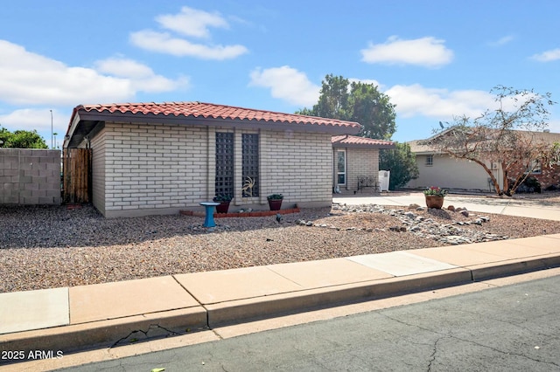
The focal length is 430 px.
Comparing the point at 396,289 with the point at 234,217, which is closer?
the point at 396,289

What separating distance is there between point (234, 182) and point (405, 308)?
797 cm

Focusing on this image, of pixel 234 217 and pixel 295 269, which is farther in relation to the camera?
pixel 234 217

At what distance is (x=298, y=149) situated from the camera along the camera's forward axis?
1349 cm

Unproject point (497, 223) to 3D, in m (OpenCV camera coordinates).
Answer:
(6.02, 1.03, 11.91)

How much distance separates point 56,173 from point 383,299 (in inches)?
471

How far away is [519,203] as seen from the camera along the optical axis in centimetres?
1883

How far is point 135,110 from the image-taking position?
10.6 meters

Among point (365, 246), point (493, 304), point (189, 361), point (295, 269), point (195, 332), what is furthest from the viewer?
point (365, 246)

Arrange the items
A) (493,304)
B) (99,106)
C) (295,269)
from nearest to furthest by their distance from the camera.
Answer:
1. (493,304)
2. (295,269)
3. (99,106)

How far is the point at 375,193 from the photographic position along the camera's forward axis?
23703 millimetres

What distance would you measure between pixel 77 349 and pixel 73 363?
1.10 feet

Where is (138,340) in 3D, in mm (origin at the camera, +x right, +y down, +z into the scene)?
(-1406, 1536, 4281)

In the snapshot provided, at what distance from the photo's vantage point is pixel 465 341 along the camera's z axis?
416cm

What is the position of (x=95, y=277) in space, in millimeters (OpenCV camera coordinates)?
(-2558, 1270, 5977)

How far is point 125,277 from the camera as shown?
19.7 feet

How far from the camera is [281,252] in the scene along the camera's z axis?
770cm

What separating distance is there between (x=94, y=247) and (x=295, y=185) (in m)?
6.99

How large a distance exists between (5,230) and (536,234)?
39.9ft

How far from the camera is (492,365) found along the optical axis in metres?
3.65

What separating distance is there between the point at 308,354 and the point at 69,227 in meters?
7.61

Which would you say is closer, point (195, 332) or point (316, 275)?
point (195, 332)

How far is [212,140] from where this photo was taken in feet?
39.6
